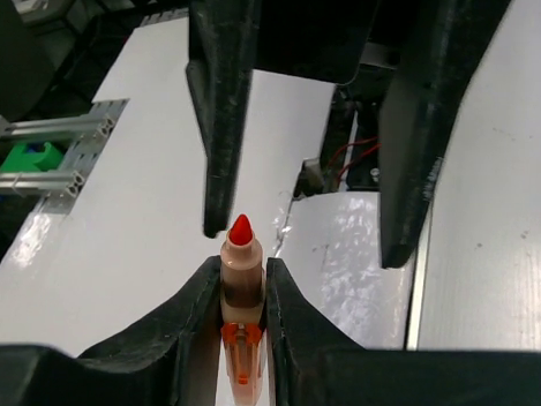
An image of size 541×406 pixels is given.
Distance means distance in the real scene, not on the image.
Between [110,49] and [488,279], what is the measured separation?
2.64 meters

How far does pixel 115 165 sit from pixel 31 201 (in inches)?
7.53

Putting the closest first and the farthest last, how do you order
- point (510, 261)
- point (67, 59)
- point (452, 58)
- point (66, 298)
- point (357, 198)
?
point (452, 58)
point (510, 261)
point (357, 198)
point (66, 298)
point (67, 59)

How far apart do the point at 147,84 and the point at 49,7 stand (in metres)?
1.87

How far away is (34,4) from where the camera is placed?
90.56 inches

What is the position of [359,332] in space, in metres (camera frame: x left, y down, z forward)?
(-0.083, 0.121, 0.423)

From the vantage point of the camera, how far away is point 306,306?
0.10 m

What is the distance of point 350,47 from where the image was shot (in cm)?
15.9

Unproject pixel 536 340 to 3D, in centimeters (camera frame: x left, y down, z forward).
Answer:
(-22.0, 11.4, 37.2)

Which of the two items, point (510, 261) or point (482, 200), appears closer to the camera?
point (510, 261)

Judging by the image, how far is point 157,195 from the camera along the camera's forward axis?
2.067ft

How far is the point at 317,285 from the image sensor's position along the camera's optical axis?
467 mm

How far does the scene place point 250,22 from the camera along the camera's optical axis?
10.9 cm

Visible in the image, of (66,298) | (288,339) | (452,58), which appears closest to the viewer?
(288,339)

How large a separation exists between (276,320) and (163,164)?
1.957ft

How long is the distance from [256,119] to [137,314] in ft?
1.01

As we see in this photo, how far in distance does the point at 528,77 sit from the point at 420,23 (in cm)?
47.3

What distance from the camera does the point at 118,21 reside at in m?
2.76

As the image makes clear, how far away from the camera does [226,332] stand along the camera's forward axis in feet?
0.44

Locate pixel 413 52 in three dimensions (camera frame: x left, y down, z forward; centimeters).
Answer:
(-4.1, -4.4, 13.2)

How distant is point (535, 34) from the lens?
1.813ft

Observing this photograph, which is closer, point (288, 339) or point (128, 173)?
point (288, 339)

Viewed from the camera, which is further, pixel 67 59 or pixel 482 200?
pixel 67 59
